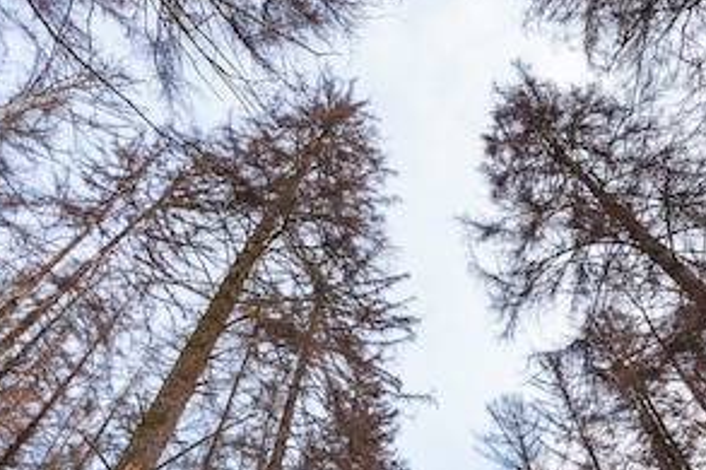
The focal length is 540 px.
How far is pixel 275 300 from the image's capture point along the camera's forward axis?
5.78 meters

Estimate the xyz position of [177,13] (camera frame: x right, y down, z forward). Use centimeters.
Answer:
(-92, -121, 303)

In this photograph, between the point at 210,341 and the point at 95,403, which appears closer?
the point at 210,341

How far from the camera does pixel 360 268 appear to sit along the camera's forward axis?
6.93 meters

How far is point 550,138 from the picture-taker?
8.86 m

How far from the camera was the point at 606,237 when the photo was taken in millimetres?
6942

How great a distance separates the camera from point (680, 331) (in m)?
5.69

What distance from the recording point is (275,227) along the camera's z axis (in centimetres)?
687

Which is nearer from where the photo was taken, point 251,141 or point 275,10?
point 275,10

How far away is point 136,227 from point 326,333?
247 cm

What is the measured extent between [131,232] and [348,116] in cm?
379

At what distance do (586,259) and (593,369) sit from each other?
1533 mm

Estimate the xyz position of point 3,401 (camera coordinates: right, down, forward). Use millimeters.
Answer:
(-6693, 3223, 11592)

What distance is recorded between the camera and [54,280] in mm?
10739

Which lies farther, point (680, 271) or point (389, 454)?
point (389, 454)

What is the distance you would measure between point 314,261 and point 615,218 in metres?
4.12

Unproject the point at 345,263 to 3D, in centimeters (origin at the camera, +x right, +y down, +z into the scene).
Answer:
(-2, 35, 685)

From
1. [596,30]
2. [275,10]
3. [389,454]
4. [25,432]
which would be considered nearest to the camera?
[275,10]

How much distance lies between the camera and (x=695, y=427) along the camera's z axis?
1144 cm

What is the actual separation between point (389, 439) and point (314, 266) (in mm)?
4272

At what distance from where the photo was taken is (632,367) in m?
6.47

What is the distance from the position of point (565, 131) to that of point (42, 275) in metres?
9.48

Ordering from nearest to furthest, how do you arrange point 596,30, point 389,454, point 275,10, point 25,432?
point 275,10, point 596,30, point 389,454, point 25,432
